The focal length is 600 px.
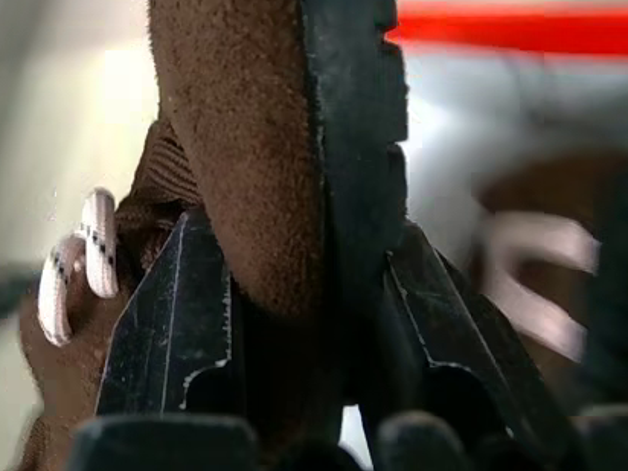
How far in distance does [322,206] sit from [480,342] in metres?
0.02

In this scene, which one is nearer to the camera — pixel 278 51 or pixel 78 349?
pixel 278 51

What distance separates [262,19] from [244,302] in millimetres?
32

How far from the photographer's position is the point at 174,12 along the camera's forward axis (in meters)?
0.06

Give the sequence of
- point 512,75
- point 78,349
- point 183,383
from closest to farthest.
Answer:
point 183,383
point 78,349
point 512,75

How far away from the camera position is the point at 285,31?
0.196 ft

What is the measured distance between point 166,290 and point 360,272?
0.90 inches

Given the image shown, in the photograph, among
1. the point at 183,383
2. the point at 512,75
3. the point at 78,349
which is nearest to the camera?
the point at 183,383

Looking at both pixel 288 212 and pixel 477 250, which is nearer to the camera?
pixel 288 212

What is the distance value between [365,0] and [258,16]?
12mm

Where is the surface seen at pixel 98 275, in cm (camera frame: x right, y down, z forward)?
(-3.8, 0.7, 10.2)

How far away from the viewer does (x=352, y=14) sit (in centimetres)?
6.2

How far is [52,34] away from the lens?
407 millimetres

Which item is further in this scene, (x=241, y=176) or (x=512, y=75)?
(x=512, y=75)

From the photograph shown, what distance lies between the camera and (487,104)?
235mm

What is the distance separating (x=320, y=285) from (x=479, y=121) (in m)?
0.19

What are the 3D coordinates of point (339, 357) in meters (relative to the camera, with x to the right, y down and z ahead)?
(0.003, 0.015, 0.077)

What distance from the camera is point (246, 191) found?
0.07m

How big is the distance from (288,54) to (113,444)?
4.2cm

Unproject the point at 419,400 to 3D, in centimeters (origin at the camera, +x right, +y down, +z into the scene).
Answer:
(1.1, 1.7, 6.6)

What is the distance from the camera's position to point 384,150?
6.8 cm

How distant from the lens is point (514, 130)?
0.787 feet

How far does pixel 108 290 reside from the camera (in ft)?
0.34
